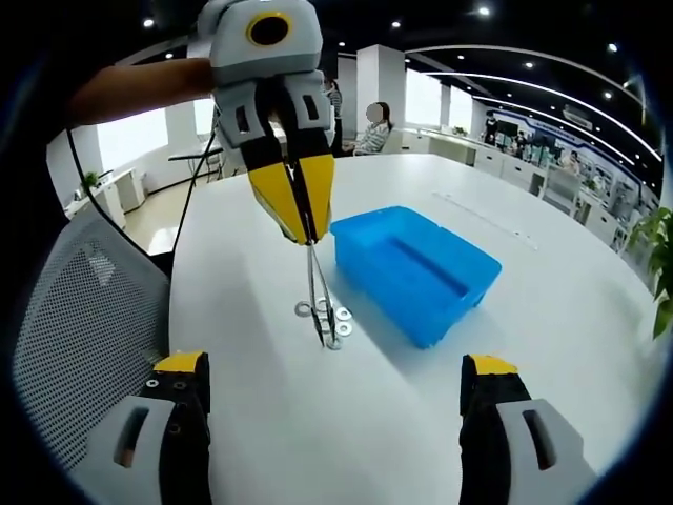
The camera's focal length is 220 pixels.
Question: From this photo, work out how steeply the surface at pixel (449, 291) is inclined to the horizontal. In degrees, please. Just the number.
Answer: 3

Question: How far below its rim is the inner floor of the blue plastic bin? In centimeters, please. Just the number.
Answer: 5.0

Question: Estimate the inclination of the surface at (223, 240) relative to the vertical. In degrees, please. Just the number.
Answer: 90

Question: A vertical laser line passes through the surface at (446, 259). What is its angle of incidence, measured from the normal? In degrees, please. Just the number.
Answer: 81

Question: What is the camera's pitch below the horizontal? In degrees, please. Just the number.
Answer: 35

